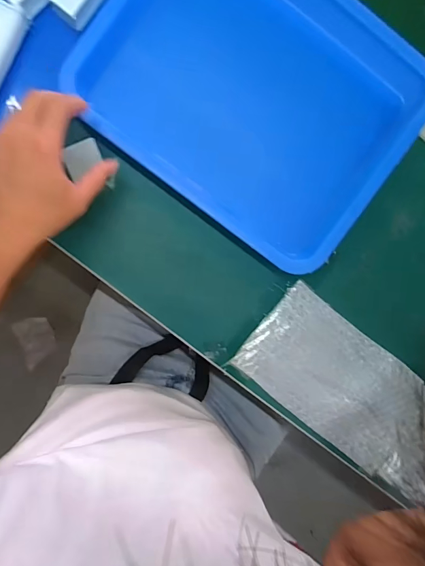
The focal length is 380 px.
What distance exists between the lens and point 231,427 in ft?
1.869

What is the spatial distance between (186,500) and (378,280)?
14.85 inches

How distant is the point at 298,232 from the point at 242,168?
0.374ft

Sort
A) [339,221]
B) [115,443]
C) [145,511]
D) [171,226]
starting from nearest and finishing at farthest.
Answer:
[145,511]
[115,443]
[339,221]
[171,226]

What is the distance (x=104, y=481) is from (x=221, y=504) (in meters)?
0.115

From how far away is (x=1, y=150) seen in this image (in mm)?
320

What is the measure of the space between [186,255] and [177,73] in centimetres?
20.2

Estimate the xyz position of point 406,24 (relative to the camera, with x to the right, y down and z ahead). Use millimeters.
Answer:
(263, -348, 569)

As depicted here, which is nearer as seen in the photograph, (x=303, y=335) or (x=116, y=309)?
(x=303, y=335)

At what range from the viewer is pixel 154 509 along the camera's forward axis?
25.2 cm

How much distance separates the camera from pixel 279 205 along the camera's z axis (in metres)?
0.461

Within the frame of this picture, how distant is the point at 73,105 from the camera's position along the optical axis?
358 millimetres

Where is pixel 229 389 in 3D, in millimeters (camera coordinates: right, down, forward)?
(26, 165, 580)

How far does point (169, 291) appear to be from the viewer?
0.492 meters

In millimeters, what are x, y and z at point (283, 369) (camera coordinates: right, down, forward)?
(81, 101, 439)

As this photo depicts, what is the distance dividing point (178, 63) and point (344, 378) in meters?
0.404

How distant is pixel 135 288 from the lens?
496 mm

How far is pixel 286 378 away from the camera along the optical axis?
0.437 metres

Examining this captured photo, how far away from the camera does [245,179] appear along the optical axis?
1.579ft

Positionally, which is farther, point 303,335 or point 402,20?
point 402,20

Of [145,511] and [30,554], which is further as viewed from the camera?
[145,511]

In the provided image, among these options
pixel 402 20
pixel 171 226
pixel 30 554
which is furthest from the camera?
pixel 402 20

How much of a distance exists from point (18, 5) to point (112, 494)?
1.518 ft
